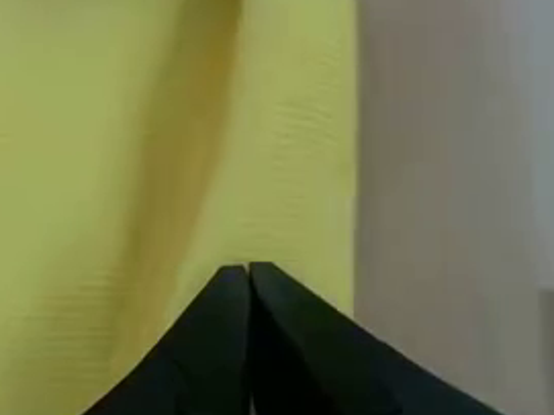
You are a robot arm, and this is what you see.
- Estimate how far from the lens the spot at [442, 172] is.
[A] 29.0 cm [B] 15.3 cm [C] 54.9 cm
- [B] 15.3 cm
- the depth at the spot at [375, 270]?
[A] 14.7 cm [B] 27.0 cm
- [A] 14.7 cm
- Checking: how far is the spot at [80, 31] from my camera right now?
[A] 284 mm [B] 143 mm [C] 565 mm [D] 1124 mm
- [B] 143 mm
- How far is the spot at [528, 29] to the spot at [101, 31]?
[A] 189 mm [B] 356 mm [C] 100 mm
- [C] 100 mm
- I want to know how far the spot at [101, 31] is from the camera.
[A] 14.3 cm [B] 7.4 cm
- [A] 14.3 cm
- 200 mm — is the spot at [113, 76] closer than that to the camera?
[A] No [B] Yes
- [B] Yes
